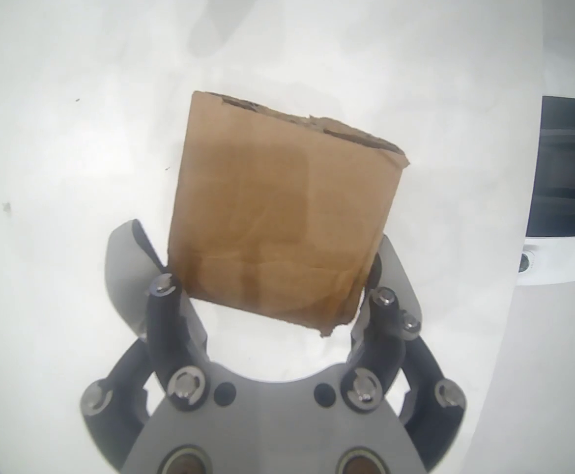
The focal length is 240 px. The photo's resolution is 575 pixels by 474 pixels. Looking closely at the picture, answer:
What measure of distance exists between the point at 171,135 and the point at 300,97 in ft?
0.30

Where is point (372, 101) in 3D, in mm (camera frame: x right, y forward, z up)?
(58, 157, 92)

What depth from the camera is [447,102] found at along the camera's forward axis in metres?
0.16

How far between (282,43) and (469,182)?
0.540 feet

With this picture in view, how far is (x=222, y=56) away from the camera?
5.74 inches

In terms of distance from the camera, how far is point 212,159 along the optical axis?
8.3 centimetres

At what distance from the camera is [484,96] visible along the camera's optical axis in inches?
6.25

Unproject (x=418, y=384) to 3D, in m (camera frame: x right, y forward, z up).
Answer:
(0.041, 0.074, -0.047)

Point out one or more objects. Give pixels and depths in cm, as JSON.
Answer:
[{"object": "carton", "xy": [286, 204], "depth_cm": 8.8}]

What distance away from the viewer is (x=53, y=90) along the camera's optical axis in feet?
0.47

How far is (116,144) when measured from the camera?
0.16 metres

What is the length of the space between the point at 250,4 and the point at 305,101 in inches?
2.74

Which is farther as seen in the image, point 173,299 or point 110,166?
point 110,166

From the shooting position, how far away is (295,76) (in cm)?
15.1

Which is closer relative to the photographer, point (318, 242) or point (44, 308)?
point (318, 242)

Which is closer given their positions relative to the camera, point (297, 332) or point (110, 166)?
point (110, 166)

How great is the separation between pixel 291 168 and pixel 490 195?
179 mm

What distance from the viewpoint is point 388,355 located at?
0.07m
